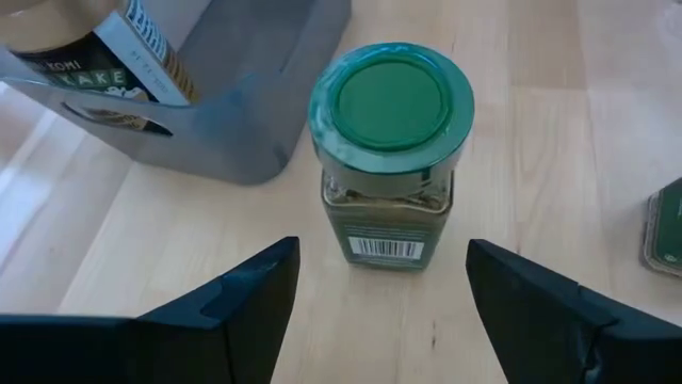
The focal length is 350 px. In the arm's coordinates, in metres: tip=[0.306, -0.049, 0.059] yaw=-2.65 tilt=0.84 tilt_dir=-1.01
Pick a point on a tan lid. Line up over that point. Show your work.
Tan lid: pixel (44, 25)
Where the gripper would land: (377, 300)
Offset right in the image: about -0.122 m
Offset up in the image: about 0.086 m
Image right, in the arm's axes = (cos(yaw), sin(yaw)) = (cos(-2.65), sin(-2.65)) = (-0.882, -0.472)
Image up, in the arm's axes = (-sin(yaw), cos(yaw)) = (0.472, -0.882)
Move = offset right * image right + offset up * image up = -0.122 * (-0.882, -0.472) + 0.086 * (0.472, -0.882) = (0.148, -0.018) m
Goal = tip + move = (0.306, -0.049) + (0.148, -0.018) = (0.454, -0.067) m
Distance to move = sqrt(0.148^2 + (-0.018)^2) = 0.149 m
Already lined up (within 0.02 m)? 0.149 >= 0.02, so no
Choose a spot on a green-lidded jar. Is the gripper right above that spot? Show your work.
Green-lidded jar: pixel (391, 116)
Where the gripper would land: (377, 300)
Offset right in the image: about 0.005 m
Offset up in the image: about 0.024 m
Image right, in the arm's axes = (cos(yaw), sin(yaw)) = (cos(-2.65), sin(-2.65)) = (-0.882, -0.472)
Image up, in the arm's axes = (-sin(yaw), cos(yaw)) = (0.472, -0.882)
Move = offset right * image right + offset up * image up = 0.005 * (-0.882, -0.472) + 0.024 * (0.472, -0.882) = (0.007, -0.024) m
Goal = tip + move = (0.306, -0.049) + (0.007, -0.024) = (0.313, -0.073) m
Distance to move = sqrt(0.007^2 + (-0.024)^2) = 0.025 m
Lined up (within 0.02 m)? 0.025 >= 0.02, so no
